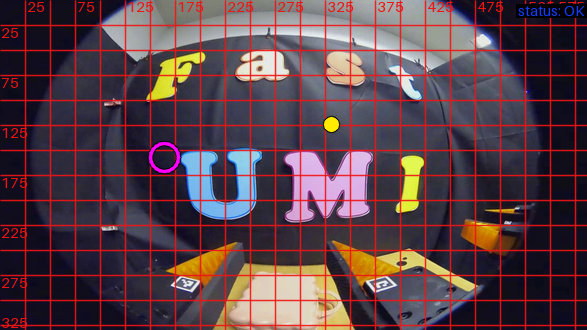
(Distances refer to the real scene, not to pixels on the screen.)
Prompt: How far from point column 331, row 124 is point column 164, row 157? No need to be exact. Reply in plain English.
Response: approx 744 millimetres

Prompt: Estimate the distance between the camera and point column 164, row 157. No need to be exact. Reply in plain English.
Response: The camera is 615 millimetres from point column 164, row 157.

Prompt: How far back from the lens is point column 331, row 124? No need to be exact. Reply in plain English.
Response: 658 millimetres.

